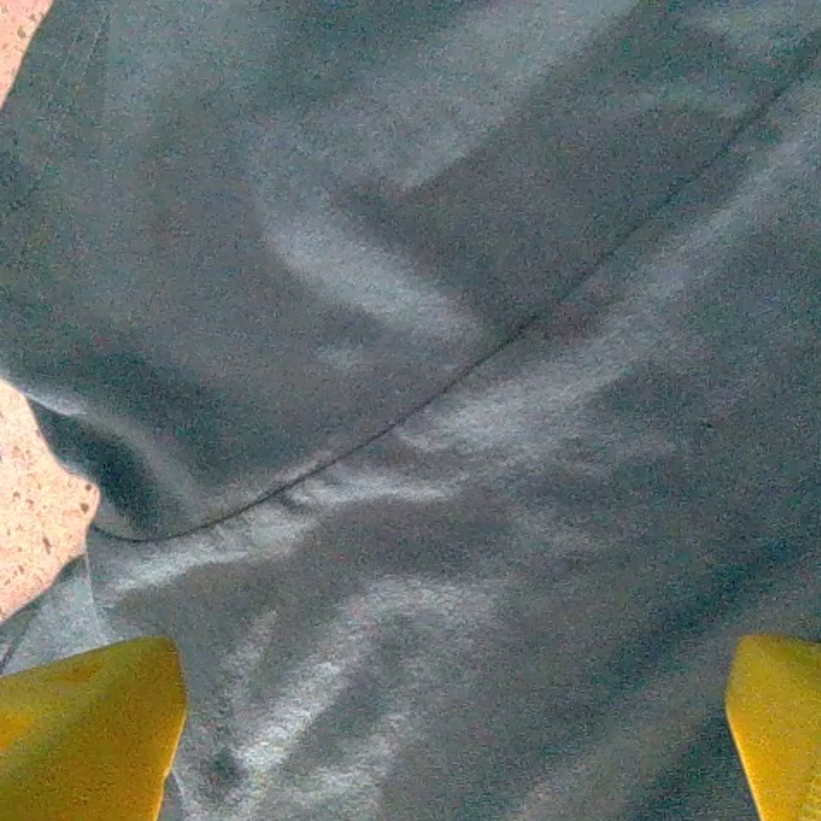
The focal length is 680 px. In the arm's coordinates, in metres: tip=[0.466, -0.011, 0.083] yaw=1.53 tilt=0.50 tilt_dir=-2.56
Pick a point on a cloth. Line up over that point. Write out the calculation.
Cloth: pixel (501, 357)
Going straight down, the gripper lands at: (540, 551)
Error right in the picture: about -0.009 m
Error up in the picture: about 0.046 m
Picture right, in the arm's axes = (cos(yaw), sin(yaw)) = (cos(1.53), sin(1.53)) = (0.041, 0.999)
Picture up, in the arm's axes = (-sin(yaw), cos(yaw)) = (-0.999, 0.041)
Move = error right * picture right + error up * picture up = -0.009 * (0.041, 0.999) + 0.046 * (-0.999, 0.041) = (-0.046, -0.007) m
Target = tip + move = (0.466, -0.011) + (-0.046, -0.007) = (0.420, -0.018) m
Length of the move = sqrt((-0.046)^2 + (-0.007)^2) = 0.047 m
Lined up already (within 0.02 m)? 0.047 >= 0.02, so no
